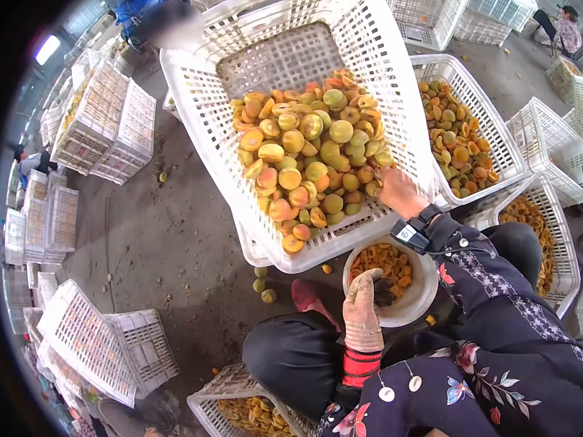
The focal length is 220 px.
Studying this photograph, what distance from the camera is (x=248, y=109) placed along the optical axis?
481mm

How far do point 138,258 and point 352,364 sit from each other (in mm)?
1077

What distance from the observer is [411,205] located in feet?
1.176

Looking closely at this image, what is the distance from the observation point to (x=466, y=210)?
66.7 centimetres

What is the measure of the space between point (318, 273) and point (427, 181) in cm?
50.6

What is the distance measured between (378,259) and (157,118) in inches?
56.64

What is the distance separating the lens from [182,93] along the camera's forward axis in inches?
11.24

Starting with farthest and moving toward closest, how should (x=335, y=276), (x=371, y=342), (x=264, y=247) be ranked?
1. (x=335, y=276)
2. (x=264, y=247)
3. (x=371, y=342)

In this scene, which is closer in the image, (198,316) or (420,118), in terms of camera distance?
(420,118)

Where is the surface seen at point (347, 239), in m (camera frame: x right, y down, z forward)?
(0.113, 0.043, 0.445)

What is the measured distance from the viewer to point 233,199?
0.385 m

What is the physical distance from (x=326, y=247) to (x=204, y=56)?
505 mm

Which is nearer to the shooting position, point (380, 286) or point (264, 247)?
point (380, 286)

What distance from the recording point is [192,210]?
912 mm

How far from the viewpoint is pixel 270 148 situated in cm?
43.3

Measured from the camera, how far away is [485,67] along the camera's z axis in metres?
0.728

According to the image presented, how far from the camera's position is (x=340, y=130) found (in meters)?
0.426

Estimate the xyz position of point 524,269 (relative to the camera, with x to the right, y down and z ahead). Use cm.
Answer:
(39.1, 8.7, 21.5)

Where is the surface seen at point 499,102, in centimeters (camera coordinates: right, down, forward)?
(110.1, -68.3, 70.0)

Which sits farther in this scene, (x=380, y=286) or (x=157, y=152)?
(x=157, y=152)

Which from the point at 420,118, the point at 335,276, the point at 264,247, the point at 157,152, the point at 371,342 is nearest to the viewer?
the point at 371,342

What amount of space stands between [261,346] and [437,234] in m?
0.332

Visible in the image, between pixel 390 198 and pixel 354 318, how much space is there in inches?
9.26
